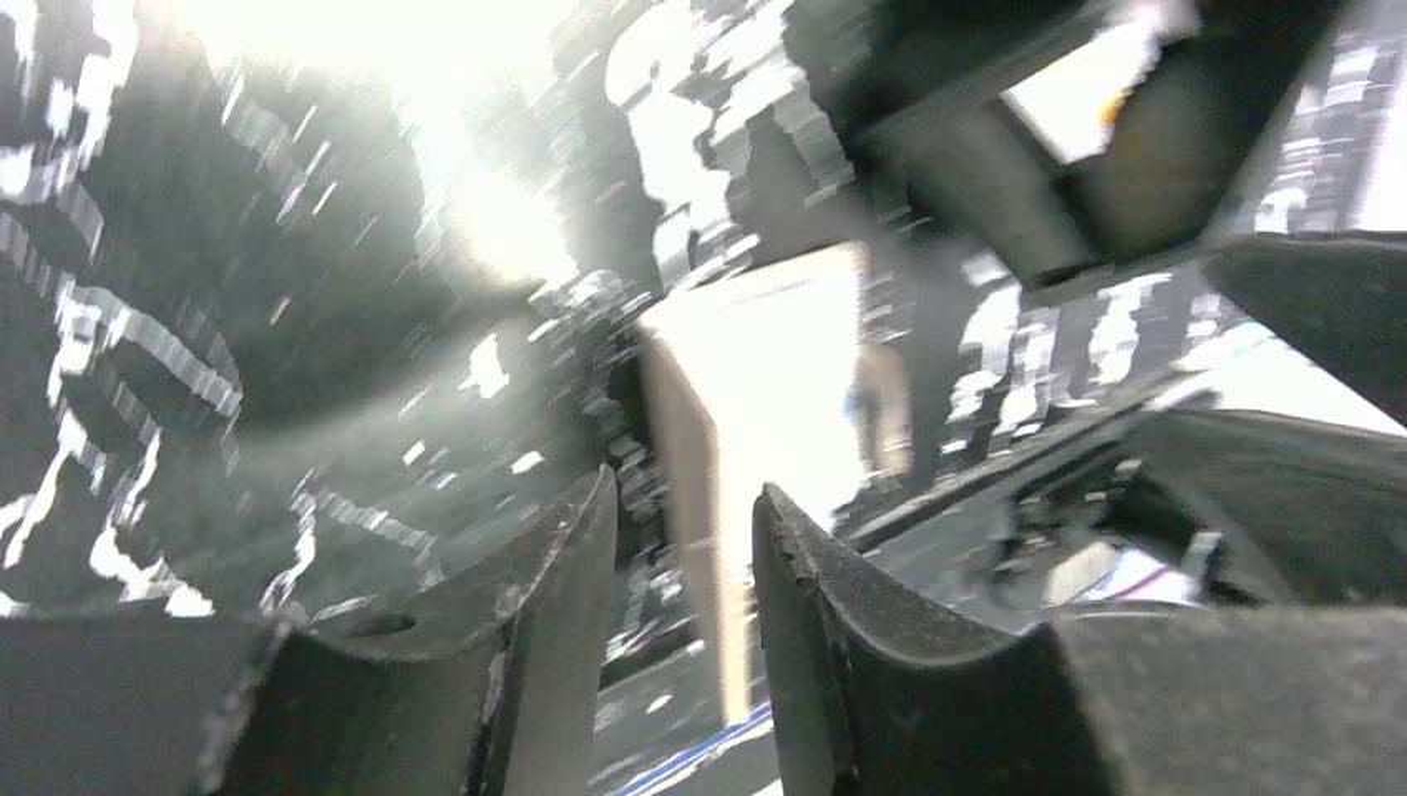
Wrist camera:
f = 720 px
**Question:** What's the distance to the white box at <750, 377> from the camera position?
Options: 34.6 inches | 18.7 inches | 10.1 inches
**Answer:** 10.1 inches

